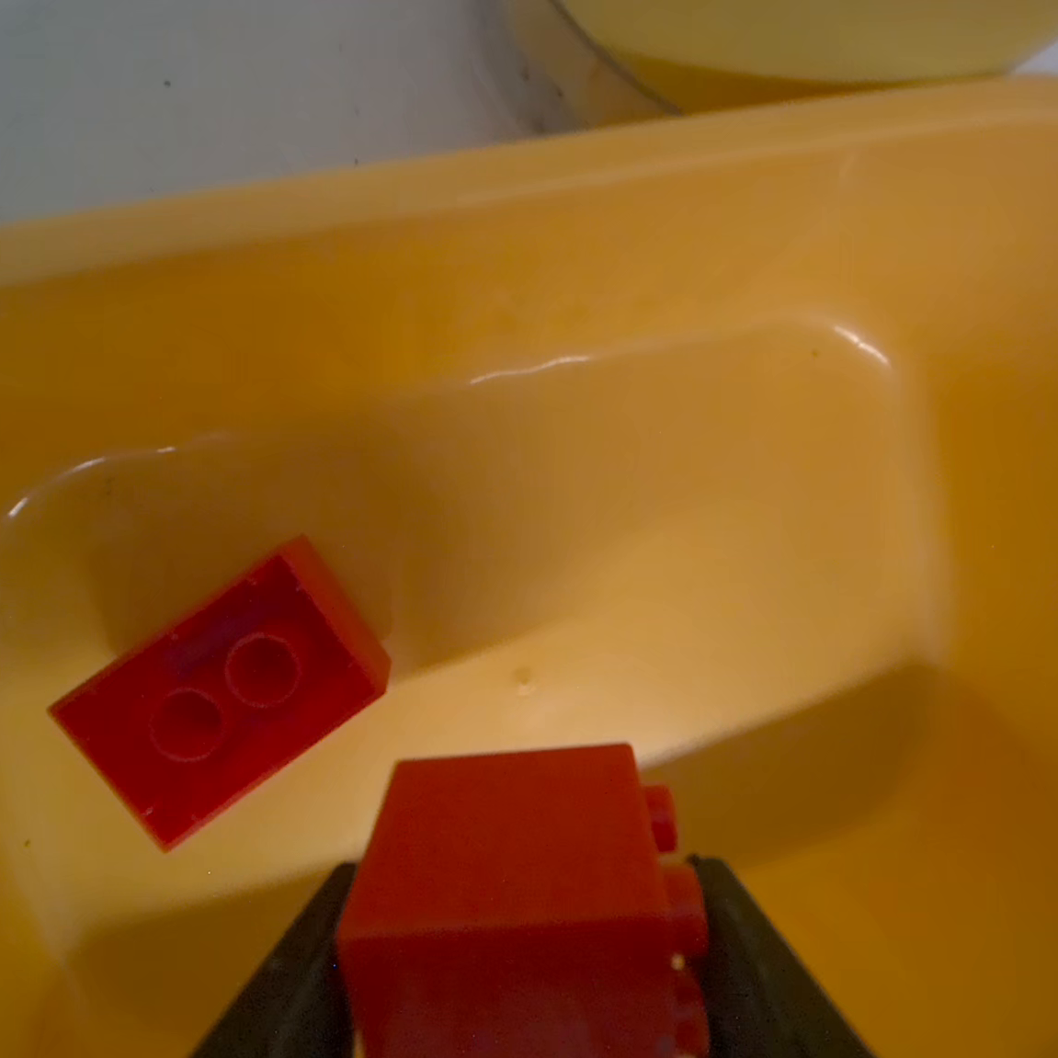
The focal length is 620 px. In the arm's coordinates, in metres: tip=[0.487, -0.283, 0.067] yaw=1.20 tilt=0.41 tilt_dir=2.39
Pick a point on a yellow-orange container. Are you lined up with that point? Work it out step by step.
Yellow-orange container: at (1047, 479)
Spot straight below the gripper: (529, 903)
Gap right in the picture ≈ 0.114 m
Gap up in the picture ≈ 0.059 m
Picture right, in the arm's axes = (cos(yaw), sin(yaw)) = (cos(1.20), sin(1.20)) = (0.362, 0.932)
Picture up, in the arm's axes = (-sin(yaw), cos(yaw)) = (-0.932, 0.362)
Move = gap right * picture right + gap up * picture up = 0.114 * (0.362, 0.932) + 0.059 * (-0.932, 0.362) = (-0.014, 0.128) m
New position = tip + move = (0.487, -0.283) + (-0.014, 0.128) = (0.473, -0.155) m
Length of the move = sqrt((-0.014)^2 + 0.128^2) = 0.129 m
Lined up (within 0.02 m)? 0.129 >= 0.02, so no
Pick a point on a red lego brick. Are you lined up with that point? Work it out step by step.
Red lego brick: at (504, 820)
Spot straight below the gripper: (529, 903)
Gap right in the picture ≈ -0.004 m
Gap up in the picture ≈ 0.016 m
Picture right, in the arm's axes = (cos(yaw), sin(yaw)) = (cos(1.20), sin(1.20)) = (0.362, 0.932)
Picture up, in the arm's axes = (-sin(yaw), cos(yaw)) = (-0.932, 0.362)
Move = gap right * picture right + gap up * picture up = -0.004 * (0.362, 0.932) + 0.016 * (-0.932, 0.362) = (-0.016, 0.002) m
New position = tip + move = (0.487, -0.283) + (-0.016, 0.002) = (0.471, -0.281) m
Length of the move = sqrt((-0.016)^2 + 0.002^2) = 0.016 m
Lined up (within 0.02 m)? 0.016 < 0.02, so yes
